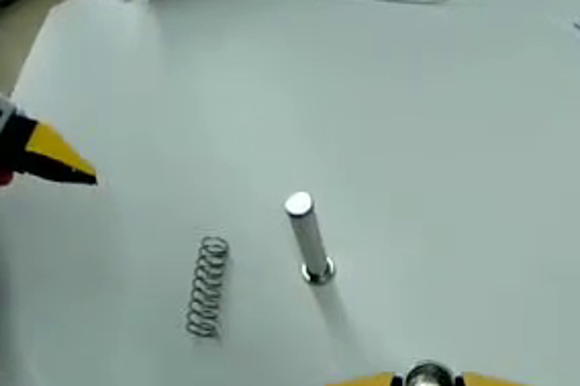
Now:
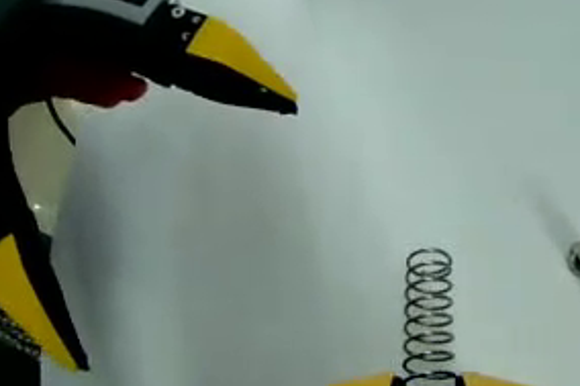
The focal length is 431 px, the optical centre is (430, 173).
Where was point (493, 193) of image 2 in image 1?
[256, 221]
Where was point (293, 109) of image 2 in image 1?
[94, 181]
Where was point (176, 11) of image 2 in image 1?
[20, 120]
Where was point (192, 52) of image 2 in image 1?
[29, 149]
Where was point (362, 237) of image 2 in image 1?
[161, 264]
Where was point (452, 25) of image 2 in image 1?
[254, 75]
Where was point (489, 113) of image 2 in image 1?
[265, 153]
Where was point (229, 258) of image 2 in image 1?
[79, 287]
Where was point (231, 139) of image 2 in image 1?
[83, 196]
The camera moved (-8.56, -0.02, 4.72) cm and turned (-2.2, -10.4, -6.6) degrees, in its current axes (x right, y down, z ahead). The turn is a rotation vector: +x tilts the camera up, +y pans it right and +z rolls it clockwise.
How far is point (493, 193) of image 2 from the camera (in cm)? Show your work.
Same point in image 1: (256, 221)
Lens distortion: too large to triangulate
Estimated depth ≈ 19.5 cm
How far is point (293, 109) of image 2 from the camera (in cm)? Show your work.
Same point in image 1: (94, 181)
Lens distortion: too large to triangulate
Estimated depth ≈ 15.1 cm
